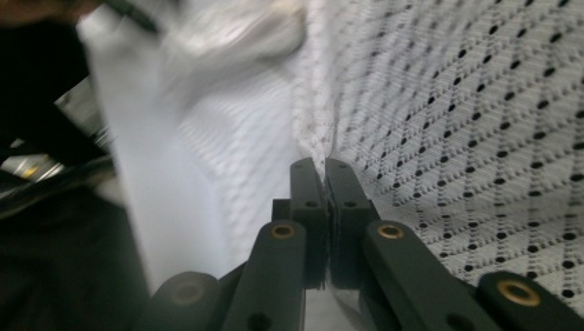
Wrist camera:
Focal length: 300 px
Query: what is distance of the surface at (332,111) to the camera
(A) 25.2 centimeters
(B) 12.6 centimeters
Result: B
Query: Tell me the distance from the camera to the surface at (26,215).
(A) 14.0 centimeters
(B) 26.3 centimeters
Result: B
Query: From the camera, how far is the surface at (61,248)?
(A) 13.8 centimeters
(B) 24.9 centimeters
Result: B
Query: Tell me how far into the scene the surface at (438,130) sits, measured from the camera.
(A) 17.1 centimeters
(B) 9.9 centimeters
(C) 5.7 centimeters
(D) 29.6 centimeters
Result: B
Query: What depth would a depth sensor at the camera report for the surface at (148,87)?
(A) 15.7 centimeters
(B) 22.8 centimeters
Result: B
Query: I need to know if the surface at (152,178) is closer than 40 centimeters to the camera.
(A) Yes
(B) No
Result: A
